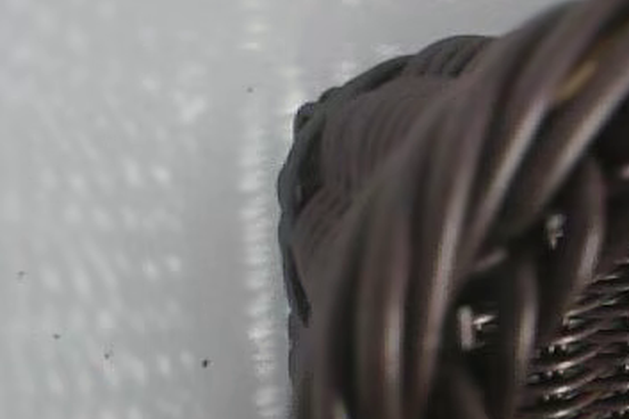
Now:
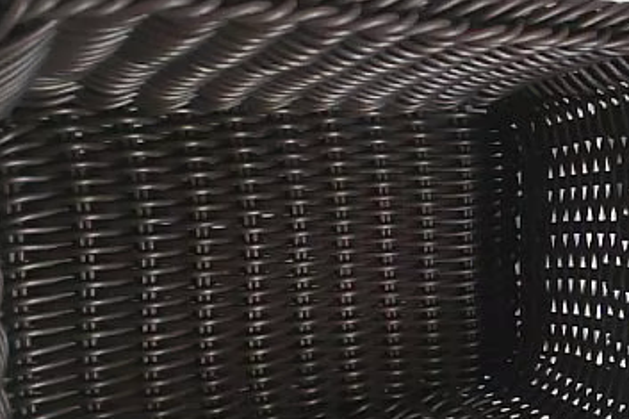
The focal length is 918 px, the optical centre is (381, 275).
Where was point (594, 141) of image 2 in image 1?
out of view
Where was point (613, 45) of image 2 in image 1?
out of view
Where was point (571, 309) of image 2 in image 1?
out of view
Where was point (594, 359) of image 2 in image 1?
out of view
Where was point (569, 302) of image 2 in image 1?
out of view
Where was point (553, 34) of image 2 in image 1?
out of view
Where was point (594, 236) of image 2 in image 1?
out of view
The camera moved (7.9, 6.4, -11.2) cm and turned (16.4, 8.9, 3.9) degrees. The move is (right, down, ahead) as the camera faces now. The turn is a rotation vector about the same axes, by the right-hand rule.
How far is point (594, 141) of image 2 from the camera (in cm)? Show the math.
Match in image 1: out of view, so can't triangulate
Estimated depth ≈ 35.9 cm
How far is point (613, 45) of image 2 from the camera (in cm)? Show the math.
Match in image 1: out of view, so can't triangulate
Estimated depth ≈ 28.6 cm
